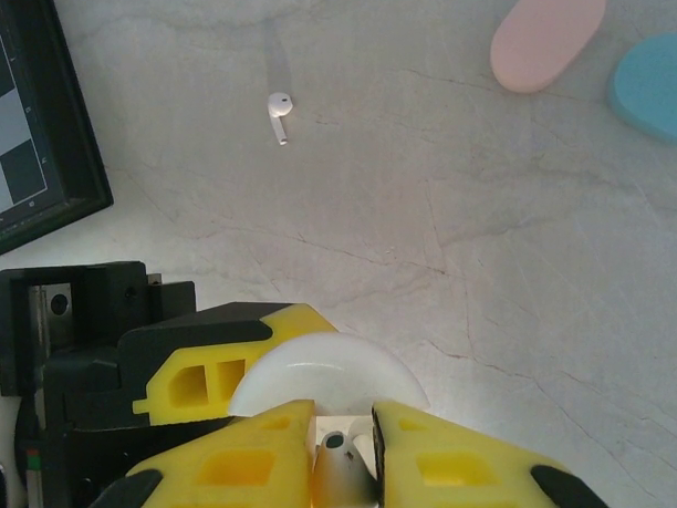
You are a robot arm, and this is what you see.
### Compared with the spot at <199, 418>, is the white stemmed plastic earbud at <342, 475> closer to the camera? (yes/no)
yes

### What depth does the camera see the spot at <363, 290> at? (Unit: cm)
Roughly 29.1 centimetres from the viewpoint.

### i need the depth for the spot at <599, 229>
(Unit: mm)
Estimated at 241 millimetres.

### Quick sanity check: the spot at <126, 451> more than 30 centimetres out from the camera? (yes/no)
no

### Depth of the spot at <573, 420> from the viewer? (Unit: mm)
Its depth is about 255 millimetres.

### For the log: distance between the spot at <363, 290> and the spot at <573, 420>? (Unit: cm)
14.8 centimetres or so.

